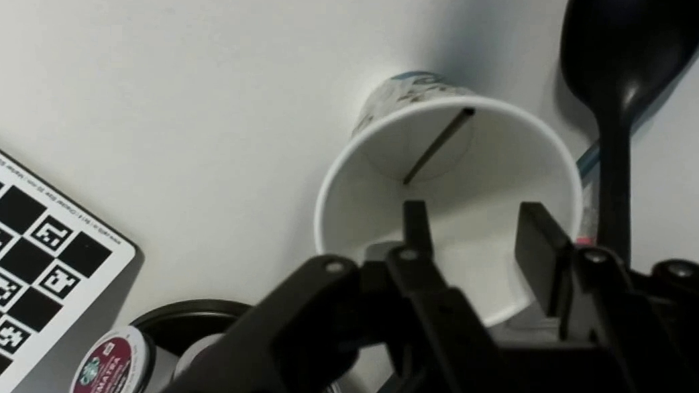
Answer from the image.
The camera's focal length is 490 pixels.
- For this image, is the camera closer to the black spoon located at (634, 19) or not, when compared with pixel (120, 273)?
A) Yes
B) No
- A
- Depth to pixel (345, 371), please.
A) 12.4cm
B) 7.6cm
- A
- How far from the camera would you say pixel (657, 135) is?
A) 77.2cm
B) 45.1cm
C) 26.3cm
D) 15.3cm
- C
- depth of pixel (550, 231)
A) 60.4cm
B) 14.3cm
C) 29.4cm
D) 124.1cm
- B
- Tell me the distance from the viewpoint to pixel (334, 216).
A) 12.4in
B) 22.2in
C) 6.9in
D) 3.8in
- C
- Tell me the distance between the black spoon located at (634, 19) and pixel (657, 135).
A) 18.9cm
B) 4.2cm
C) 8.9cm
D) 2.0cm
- C
